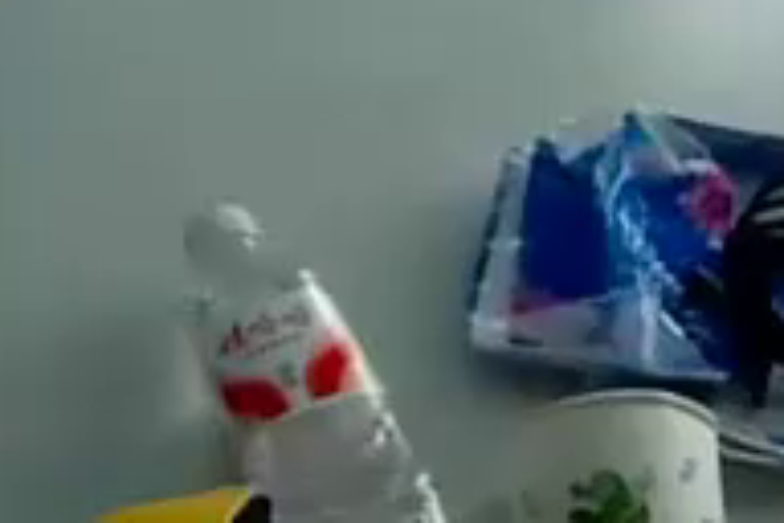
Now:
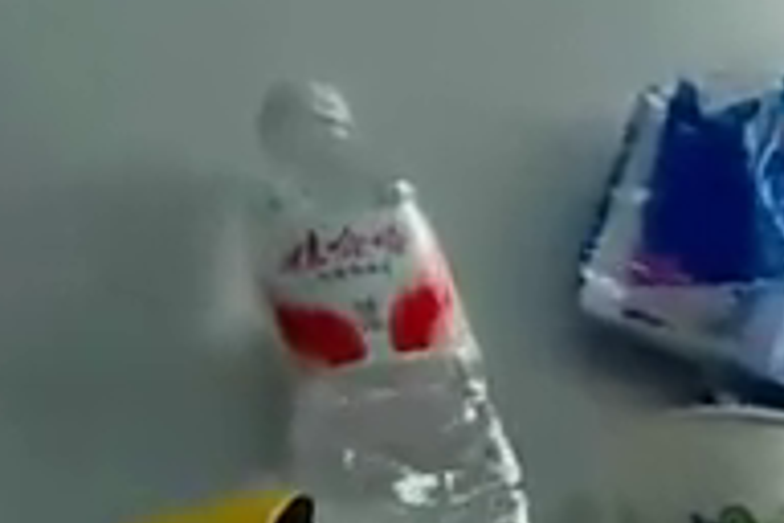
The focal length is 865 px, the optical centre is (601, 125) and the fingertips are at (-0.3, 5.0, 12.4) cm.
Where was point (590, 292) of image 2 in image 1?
[478, 330]
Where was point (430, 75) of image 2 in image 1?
[326, 178]
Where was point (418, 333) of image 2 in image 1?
[329, 382]
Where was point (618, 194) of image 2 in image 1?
[494, 246]
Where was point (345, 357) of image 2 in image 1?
[274, 412]
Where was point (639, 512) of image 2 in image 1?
[533, 494]
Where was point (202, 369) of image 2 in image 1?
[175, 453]
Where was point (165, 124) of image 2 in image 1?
[109, 263]
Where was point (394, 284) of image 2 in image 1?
[305, 349]
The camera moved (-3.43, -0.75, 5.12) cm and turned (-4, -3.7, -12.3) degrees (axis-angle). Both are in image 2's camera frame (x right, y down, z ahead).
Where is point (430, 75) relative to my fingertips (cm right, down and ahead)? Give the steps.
Same point in image 1: (326, 178)
Lens distortion: too large to triangulate
Depth by eye ≈ 35.4 cm
Right of the camera = (x - centre x) × depth / focal length = (430 - 601) × 35.4 / 865 = -7.0 cm
Down from the camera = (y - centre y) × depth / focal length = (75 - 125) × 35.4 / 865 = -2.0 cm
Offset = (right, down, depth) - fingertips = (-7.0, -2.0, 35.4) - (-0.3, 5.0, 12.4) = (-6.7, -7.0, 23.0) cm
Is that point where the fingertips would close? no
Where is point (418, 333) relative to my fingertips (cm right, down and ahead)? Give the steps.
Same point in image 1: (329, 382)
Lens distortion: too large to triangulate
Depth by eye ≈ 20.0 cm
Right of the camera ≈ -4.4 cm
Down from the camera ≈ 5.0 cm
Offset = (right, down, depth) - fingertips = (-4.4, 5.0, 20.0) - (-0.3, 5.0, 12.4) = (-4.1, 0.0, 7.6) cm
Is that point where the fingertips would close? no
